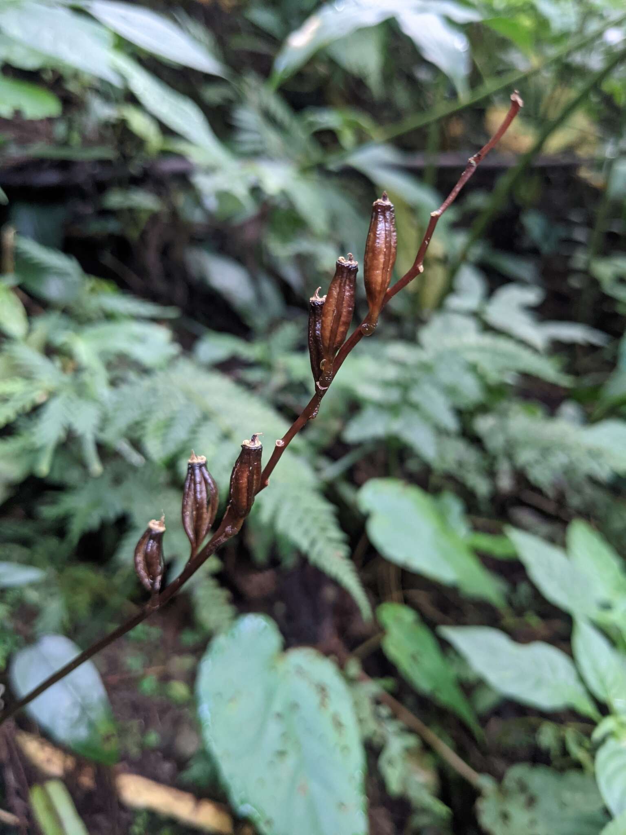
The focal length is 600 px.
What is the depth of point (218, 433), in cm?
28.3
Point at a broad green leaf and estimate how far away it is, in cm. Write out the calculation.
Pixel: (521, 668)
Edge pixels: (441, 628), (596, 710)
Apparent size = √((596 − 441)² + (710 − 628)²) = 175 px
Actual size ≈ 7.3 cm
Distance = focal length × actual size / apparent size = 600 × 7.3 / 175 = 25.0 cm
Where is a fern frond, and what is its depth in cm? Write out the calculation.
Pixel: (309, 525)
Edge pixels: (274, 473), (370, 617)
Apparent size = √((370 − 274)² + (617 − 473)²) = 173 px
Actual size ≈ 7.6 cm
Distance = focal length × actual size / apparent size = 600 × 7.6 / 173 = 26.4 cm
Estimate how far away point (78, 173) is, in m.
0.367
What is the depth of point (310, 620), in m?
0.336
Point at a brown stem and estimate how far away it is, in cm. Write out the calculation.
Pixel: (429, 737)
Edge pixels: (360, 674), (482, 787)
Apparent size = √((482 − 360)² + (787 − 674)²) = 166 px
Actual size ≈ 8.1 cm
Distance = focal length × actual size / apparent size = 600 × 8.1 / 166 = 29.3 cm
